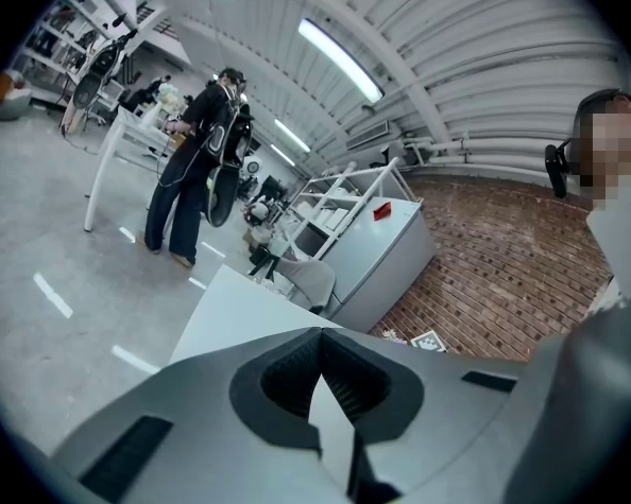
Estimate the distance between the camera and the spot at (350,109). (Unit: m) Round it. 2.2 m
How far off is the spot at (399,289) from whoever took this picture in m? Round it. 1.2 m
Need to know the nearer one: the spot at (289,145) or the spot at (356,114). the spot at (356,114)
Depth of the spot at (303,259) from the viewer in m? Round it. 1.7 m
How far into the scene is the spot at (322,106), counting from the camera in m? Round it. 2.5 m
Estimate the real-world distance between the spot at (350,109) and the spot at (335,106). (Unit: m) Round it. 0.3 m
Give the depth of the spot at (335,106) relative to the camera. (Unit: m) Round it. 2.3 m
